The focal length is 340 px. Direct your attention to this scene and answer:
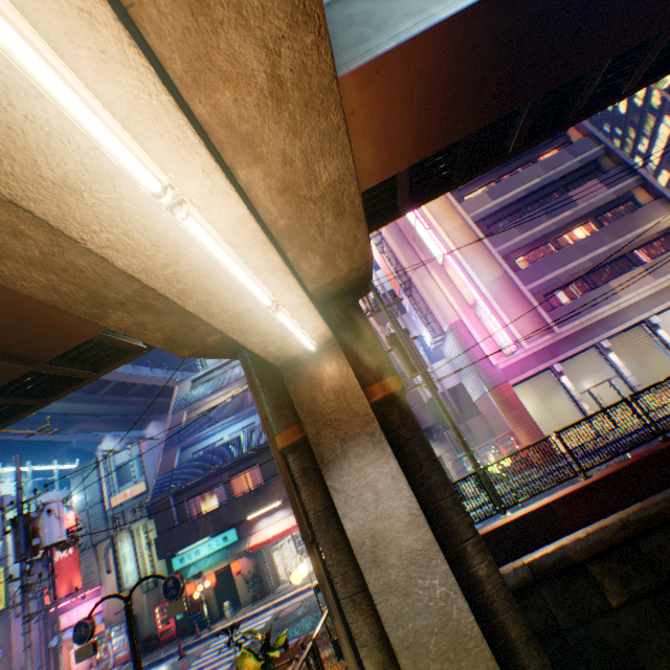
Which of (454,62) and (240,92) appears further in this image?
(454,62)

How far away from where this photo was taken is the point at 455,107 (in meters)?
5.46

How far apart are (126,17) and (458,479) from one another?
1078 centimetres

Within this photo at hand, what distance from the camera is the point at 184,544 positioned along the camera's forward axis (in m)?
19.3

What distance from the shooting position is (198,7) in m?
2.57

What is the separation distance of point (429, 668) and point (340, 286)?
7140 millimetres

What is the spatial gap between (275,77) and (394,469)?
6.48m

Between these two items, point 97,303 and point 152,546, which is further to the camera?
point 152,546

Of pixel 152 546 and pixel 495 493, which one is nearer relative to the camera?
pixel 495 493

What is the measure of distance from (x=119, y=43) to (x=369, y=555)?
7612 millimetres

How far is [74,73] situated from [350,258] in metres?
4.65

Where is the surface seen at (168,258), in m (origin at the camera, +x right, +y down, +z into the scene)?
(-1.85, -0.85, 3.71)

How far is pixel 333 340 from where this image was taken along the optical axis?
25.8 ft

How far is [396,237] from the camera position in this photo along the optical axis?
23.8m

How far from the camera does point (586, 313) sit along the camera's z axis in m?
19.3

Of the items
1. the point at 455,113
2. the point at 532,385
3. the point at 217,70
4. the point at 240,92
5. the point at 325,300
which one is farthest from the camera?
the point at 532,385

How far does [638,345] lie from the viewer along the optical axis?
25000 mm

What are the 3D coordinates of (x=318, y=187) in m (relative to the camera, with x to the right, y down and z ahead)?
(-0.22, -2.01, 4.58)

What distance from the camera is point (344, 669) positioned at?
6.87 m

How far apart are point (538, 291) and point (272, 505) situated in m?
20.3

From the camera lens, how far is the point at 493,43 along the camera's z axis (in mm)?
4785

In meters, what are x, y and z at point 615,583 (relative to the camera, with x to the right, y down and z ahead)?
(6.25, 5.55, 7.48)

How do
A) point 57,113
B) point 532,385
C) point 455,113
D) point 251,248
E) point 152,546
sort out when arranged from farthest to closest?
point 532,385 > point 152,546 > point 455,113 > point 251,248 > point 57,113
